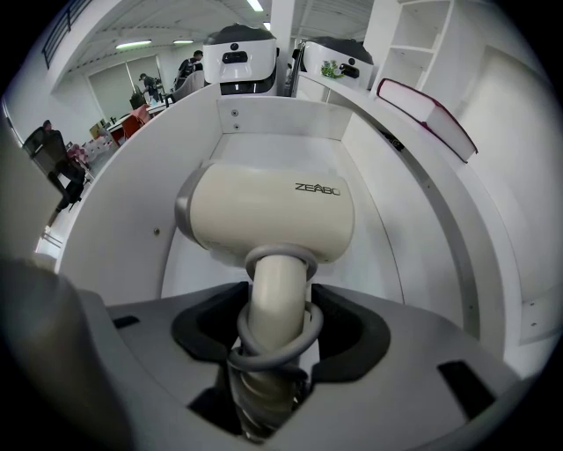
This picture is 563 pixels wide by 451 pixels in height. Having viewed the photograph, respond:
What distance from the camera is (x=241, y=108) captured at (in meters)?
0.220

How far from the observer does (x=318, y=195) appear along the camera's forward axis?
0.074 m

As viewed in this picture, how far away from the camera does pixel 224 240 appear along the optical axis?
77 mm

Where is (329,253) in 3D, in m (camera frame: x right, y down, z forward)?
(0.032, 0.021, 0.082)

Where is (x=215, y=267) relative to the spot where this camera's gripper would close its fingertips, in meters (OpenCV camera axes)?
(-0.059, -0.007, 0.015)

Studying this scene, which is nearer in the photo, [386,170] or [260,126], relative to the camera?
[386,170]

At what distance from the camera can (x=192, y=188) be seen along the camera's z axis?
7.3 cm

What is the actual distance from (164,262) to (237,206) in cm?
12.3

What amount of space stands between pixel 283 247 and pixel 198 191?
2.42 inches

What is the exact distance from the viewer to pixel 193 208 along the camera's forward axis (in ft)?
0.234

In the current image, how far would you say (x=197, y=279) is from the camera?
0.113m

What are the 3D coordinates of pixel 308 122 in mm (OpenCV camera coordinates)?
(61, -217, 250)

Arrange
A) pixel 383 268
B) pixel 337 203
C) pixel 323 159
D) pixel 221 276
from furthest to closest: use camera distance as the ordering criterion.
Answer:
pixel 323 159 > pixel 383 268 > pixel 221 276 > pixel 337 203

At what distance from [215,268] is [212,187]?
0.283 feet

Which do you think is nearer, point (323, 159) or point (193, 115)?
point (193, 115)

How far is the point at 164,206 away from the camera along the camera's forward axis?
118 mm

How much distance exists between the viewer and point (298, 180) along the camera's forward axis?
78 mm

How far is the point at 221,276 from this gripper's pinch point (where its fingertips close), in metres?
0.052

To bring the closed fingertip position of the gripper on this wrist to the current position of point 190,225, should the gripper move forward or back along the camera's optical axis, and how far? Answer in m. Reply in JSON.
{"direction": "back", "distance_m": 0.032}

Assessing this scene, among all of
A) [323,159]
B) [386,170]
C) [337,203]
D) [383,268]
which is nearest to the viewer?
[337,203]

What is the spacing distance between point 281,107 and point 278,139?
0.068 m

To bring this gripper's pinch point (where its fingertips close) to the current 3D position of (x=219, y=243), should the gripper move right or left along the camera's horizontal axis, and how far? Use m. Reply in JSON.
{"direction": "left", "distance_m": 0.032}

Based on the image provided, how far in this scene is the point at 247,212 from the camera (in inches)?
2.79

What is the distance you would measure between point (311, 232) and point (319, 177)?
3.7cm

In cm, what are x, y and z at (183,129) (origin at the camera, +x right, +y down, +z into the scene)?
(-12.5, -11.9, 12.8)

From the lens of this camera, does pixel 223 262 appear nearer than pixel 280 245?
No

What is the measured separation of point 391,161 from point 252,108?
0.272 meters
